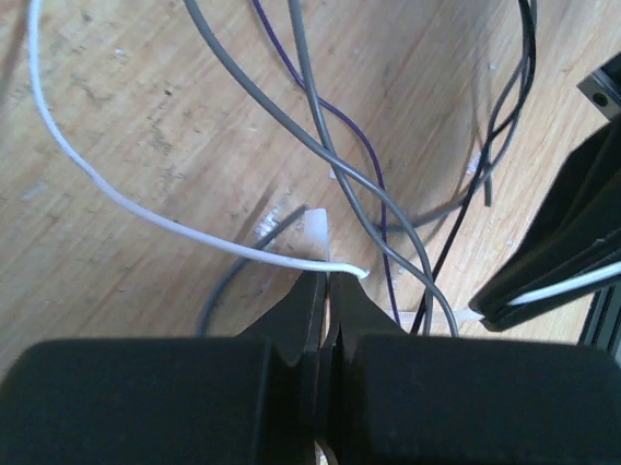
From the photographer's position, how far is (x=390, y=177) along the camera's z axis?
171 mm

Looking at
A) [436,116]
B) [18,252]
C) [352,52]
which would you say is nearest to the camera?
[18,252]

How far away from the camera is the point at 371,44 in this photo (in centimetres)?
15.7

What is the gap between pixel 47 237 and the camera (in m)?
0.11

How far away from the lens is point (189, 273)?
130 mm

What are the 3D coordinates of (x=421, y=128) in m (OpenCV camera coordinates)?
(0.047, -0.044, 0.177)

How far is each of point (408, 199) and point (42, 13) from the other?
13.4 cm

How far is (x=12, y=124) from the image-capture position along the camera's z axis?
10.2 cm

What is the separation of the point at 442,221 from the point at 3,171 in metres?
0.16

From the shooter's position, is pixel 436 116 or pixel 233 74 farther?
pixel 436 116

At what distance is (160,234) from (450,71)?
13.9 cm

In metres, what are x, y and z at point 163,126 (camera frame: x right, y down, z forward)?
(-0.041, -0.030, 0.121)

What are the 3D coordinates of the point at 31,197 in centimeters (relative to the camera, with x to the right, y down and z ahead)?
(-6.8, -0.9, 10.6)

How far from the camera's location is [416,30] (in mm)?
169

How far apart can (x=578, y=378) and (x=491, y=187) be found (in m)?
0.19

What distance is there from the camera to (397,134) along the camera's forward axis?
6.69 inches

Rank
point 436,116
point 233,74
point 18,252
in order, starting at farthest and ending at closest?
point 436,116 > point 233,74 > point 18,252

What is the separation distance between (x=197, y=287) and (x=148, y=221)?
0.03 meters

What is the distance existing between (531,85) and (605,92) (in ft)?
0.24

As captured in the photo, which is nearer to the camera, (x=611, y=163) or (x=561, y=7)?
(x=611, y=163)

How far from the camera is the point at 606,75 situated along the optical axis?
149 mm

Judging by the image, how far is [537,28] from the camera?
0.705 ft

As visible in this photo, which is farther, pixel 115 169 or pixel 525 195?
pixel 525 195
